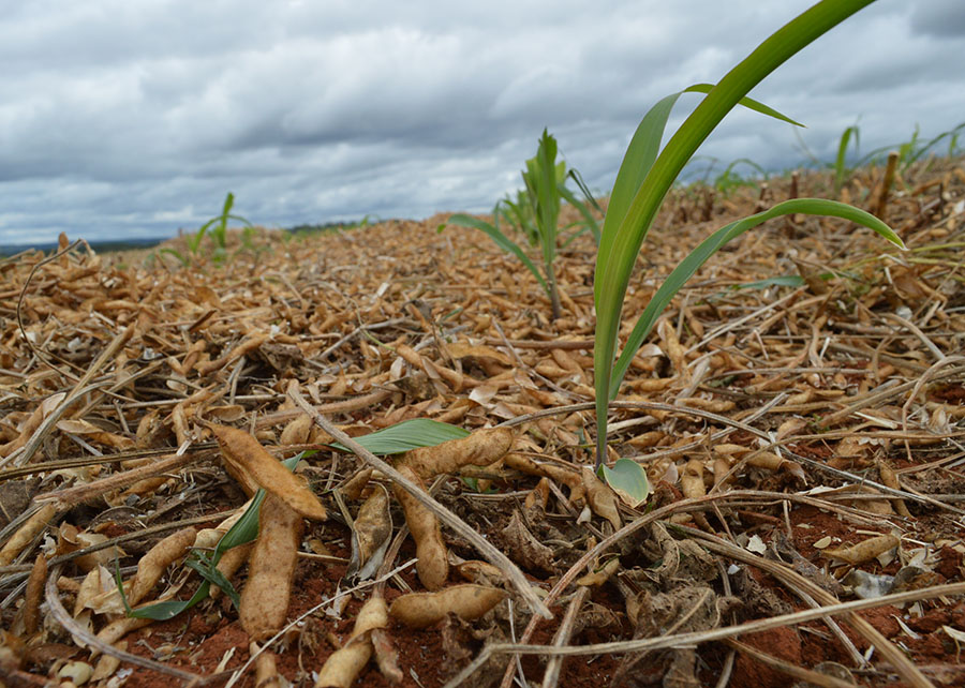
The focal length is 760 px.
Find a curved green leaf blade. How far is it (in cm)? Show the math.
Position in the image: (715, 245)
Opposite edges: (610, 378), (842, 203)
Span in the image = sqrt((842 - 610)^2 + (378 - 203)^2) = 291 px
Actual span ≈ 10.1 cm
Depth = focal length * actual span / span in the image = 760 * 10.1 / 291 = 26.4 cm
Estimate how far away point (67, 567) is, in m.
0.25
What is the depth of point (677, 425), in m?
0.36
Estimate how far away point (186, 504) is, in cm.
28.4
